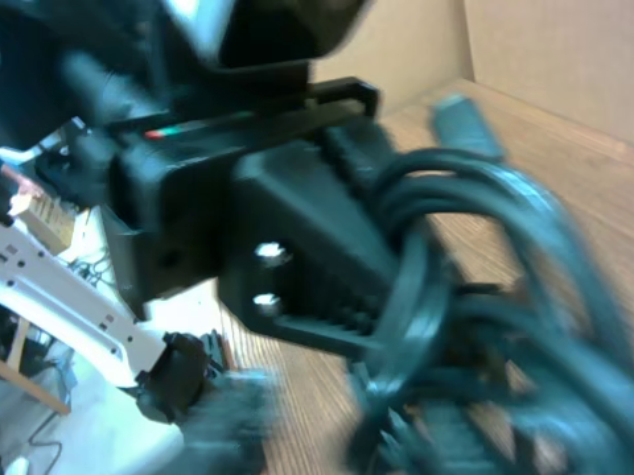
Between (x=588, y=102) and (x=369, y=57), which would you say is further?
(x=369, y=57)

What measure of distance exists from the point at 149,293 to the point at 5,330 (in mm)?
2314

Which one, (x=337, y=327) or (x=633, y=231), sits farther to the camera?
(x=633, y=231)

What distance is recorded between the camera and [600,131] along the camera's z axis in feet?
2.376

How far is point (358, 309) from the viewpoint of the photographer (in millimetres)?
119

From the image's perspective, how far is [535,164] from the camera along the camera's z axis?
0.726 metres

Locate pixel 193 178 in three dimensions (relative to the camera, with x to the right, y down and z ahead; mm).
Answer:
(-29, -14, 104)

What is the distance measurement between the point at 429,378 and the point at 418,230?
3.8cm

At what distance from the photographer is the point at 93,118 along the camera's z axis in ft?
0.550

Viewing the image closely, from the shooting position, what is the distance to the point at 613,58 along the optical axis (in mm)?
629

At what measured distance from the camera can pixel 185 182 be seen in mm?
103

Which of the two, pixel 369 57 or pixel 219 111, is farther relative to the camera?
pixel 369 57

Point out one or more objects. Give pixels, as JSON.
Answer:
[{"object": "cables", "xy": [495, 251]}]

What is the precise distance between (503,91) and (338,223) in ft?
3.257

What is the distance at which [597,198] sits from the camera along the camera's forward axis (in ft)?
2.021

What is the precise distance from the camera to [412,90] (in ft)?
3.490

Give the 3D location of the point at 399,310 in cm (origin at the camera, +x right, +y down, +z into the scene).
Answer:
(2.0, 1.7, 10.0)

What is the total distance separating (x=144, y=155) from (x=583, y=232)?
63.9 cm
